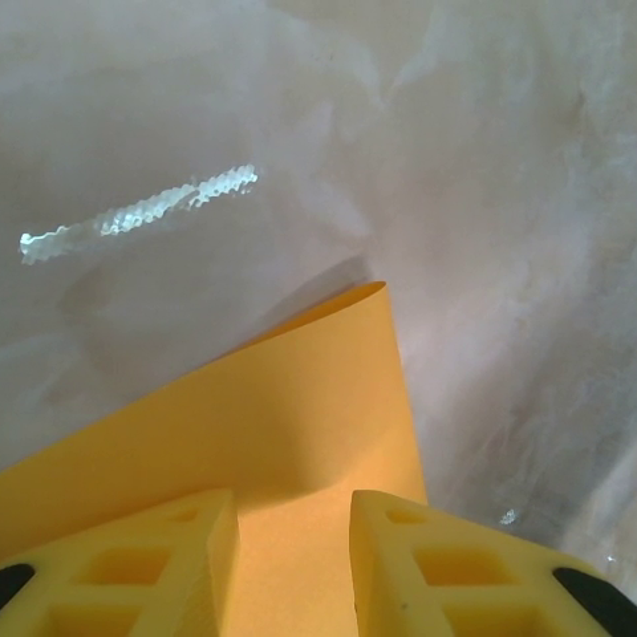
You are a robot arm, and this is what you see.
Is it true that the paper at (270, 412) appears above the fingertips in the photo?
yes
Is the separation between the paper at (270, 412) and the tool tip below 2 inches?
yes
